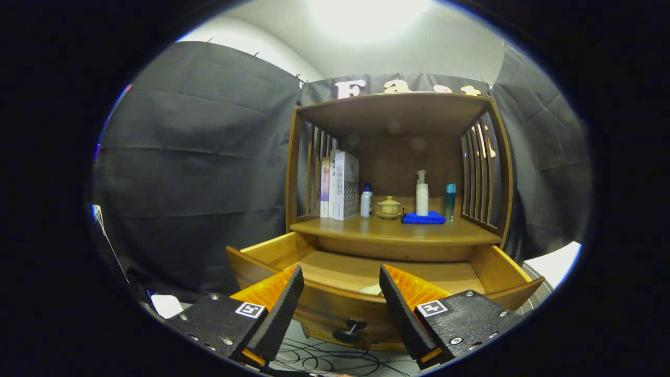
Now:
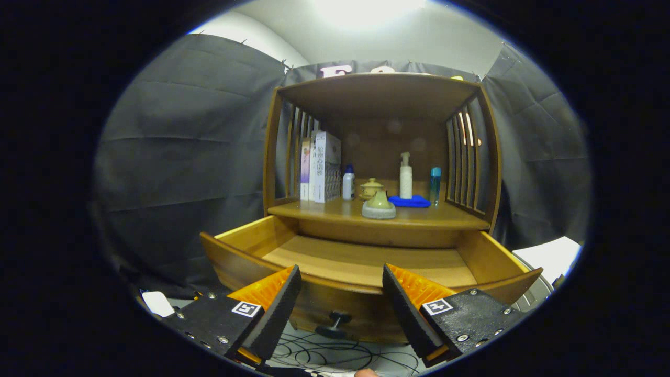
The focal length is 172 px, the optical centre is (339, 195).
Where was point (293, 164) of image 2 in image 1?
[313, 183]
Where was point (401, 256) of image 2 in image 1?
[416, 270]
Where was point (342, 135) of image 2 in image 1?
[360, 154]
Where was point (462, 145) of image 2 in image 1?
[476, 160]
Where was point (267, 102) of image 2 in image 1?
[284, 118]
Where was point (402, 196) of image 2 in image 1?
[418, 213]
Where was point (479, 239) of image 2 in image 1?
[490, 252]
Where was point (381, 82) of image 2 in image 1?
[396, 102]
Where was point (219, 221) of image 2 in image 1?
[239, 234]
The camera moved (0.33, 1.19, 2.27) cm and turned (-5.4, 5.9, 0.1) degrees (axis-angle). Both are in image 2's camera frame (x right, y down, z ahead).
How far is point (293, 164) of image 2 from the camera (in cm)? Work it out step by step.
Same point in image 1: (313, 183)
Lens distortion: small
With the camera's turn undone = (313, 183) rotated by (5.4, -5.9, -0.1) degrees = (294, 166)
Shift in y = 166 − 164 = 2 px, too small to triangulate
Estimated depth ≈ 54.2 cm
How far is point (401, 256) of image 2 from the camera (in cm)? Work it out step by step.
Same point in image 1: (416, 270)
Lens distortion: too large to triangulate
Estimated depth ≈ 38.5 cm
